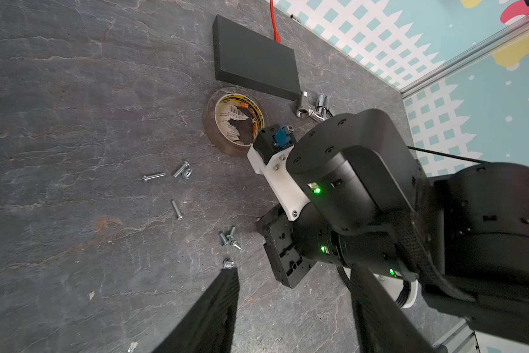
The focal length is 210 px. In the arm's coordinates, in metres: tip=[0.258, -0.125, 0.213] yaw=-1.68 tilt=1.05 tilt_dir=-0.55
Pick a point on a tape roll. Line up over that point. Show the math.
Tape roll: pixel (236, 119)
Spot straight below the gripper: (186, 272)
Gap right in the image ≈ 0.029 m
Gap up in the image ≈ 0.193 m
Image right, in the arm's axes = (cos(yaw), sin(yaw)) = (cos(-1.68), sin(-1.68)) = (-0.109, -0.994)
Image up, in the arm's axes = (-sin(yaw), cos(yaw)) = (0.994, -0.109)
Move = gap right × image right + gap up × image up = 0.029 × (-0.109, -0.994) + 0.193 × (0.994, -0.109) = (0.189, -0.050) m
New position = tip + move = (0.258, -0.125) + (0.189, -0.050) = (0.447, -0.175) m
Length of the move = √(0.189² + (-0.050)²) = 0.196 m
Already lined up (within 0.02 m)? 0.196 ≥ 0.02, so no
